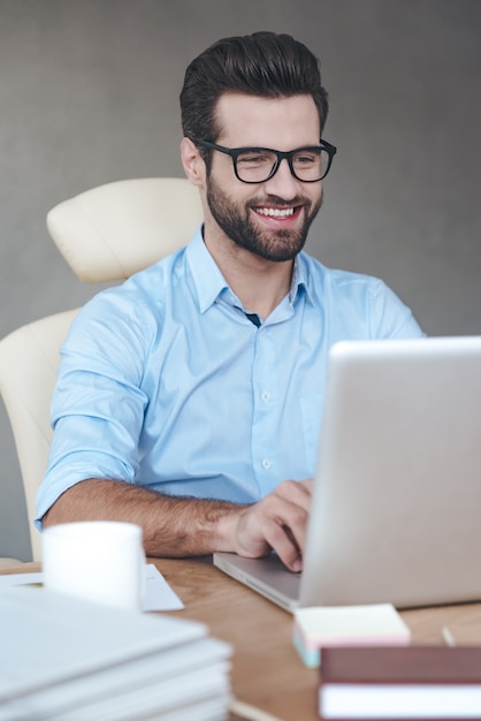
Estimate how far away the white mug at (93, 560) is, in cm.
160.3
